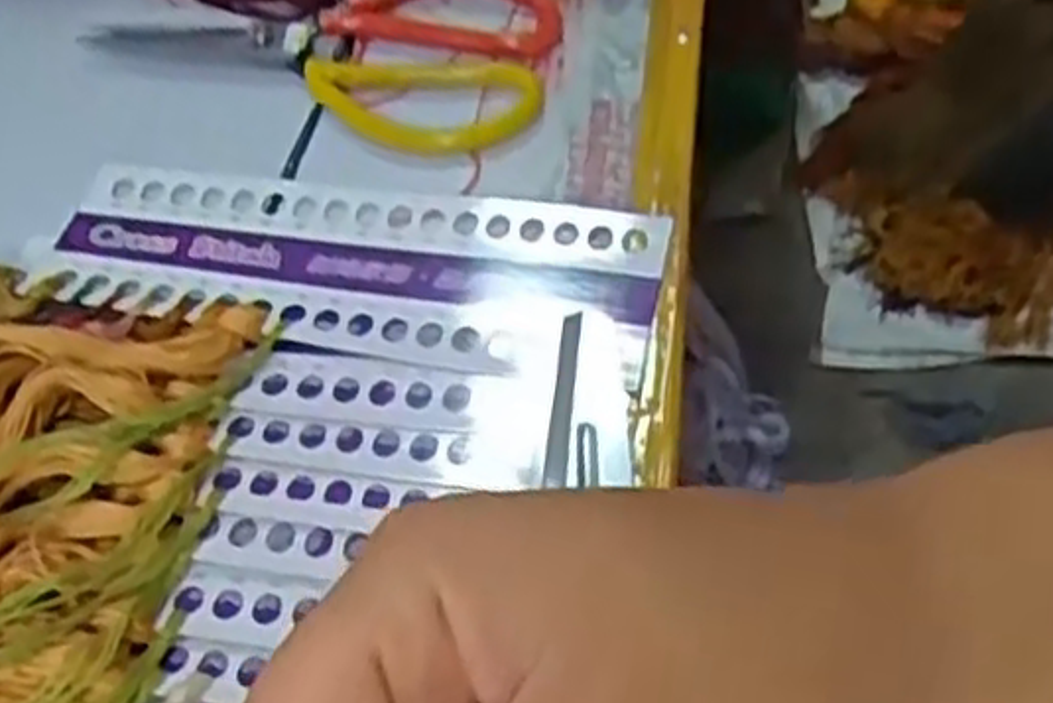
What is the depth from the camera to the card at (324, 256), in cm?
49.9
